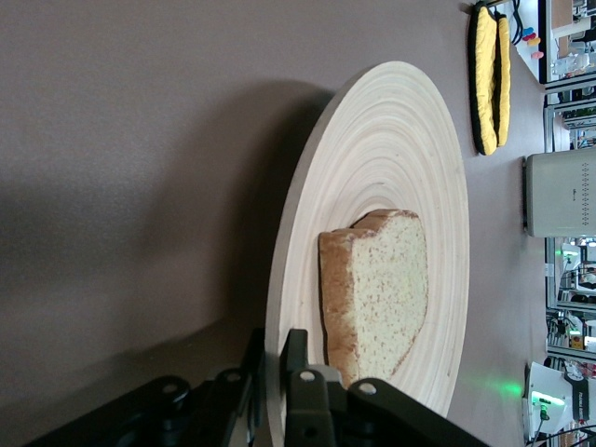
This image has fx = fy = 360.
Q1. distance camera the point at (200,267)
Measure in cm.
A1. 16.7

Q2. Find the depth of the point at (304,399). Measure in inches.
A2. 4.0

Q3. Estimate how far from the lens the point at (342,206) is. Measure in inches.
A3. 8.6

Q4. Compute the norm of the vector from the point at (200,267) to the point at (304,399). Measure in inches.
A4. 3.4

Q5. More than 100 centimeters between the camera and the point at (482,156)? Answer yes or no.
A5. No.

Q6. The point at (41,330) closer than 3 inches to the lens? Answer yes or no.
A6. No.

